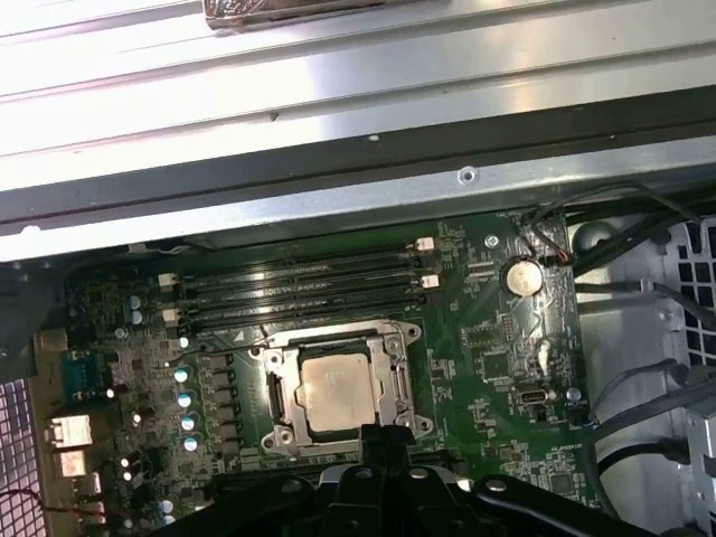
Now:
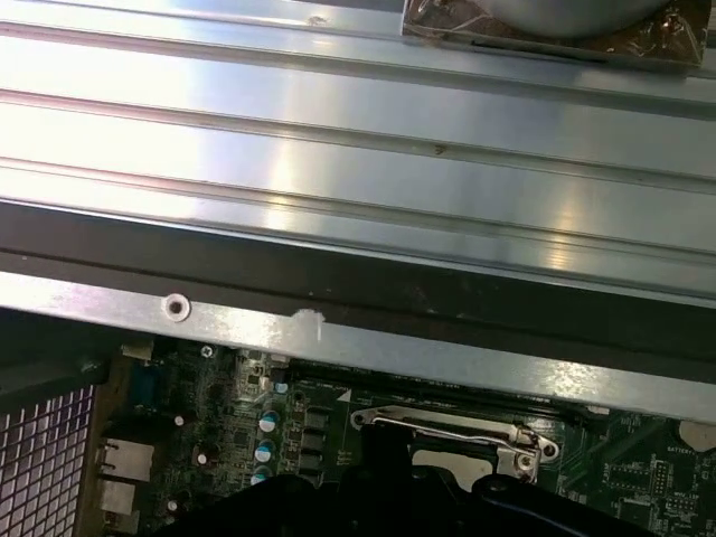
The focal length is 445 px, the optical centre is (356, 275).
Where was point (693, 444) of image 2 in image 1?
[522, 292]
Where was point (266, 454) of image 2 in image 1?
[187, 399]
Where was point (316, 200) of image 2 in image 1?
hidden
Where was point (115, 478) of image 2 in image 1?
[66, 448]
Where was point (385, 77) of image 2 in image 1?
[208, 69]
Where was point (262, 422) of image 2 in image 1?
[177, 375]
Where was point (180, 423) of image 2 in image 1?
[112, 395]
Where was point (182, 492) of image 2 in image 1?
[134, 452]
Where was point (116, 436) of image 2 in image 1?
[59, 416]
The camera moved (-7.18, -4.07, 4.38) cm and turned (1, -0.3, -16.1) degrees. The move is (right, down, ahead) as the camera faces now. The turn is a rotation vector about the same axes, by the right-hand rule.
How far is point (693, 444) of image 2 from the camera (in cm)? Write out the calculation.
Match in image 1: (522, 292)
Lens distortion: small
Corrected for the turn = (522, 292) rotated by (-1, 0.3, 16.1) degrees = (513, 346)
Disparity in x = 513 - 693 = -180 px
Pixels from centre = 513 - 356 = 157 px
Depth = (focal length · move right - pixels from centre · move ahead) / disparity = (445 · (-7.18) - 157 · 4.38) / (-180) = (-3195.1 - 687.66) / (-180) = -3882.76 / (-180) = 21.6 cm
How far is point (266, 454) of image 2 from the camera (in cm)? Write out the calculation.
Match in image 1: (187, 399)
Lens distortion: small
Corrected for the turn = (187, 399) rotated by (-1, 0.3, 16.1) degrees = (160, 355)
Disparity in x = 160 - 266 = -106 px
Pixels from centre = 160 - 356 = -196 px
Depth = (focal length · move right - pixels from centre · move ahead) / disparity = (445 · (-7.18) - (-196) · 4.38) / (-106) = (-3195.1 - (-858.48)) / (-106) = -2336.62 / (-106) = 22.0 cm
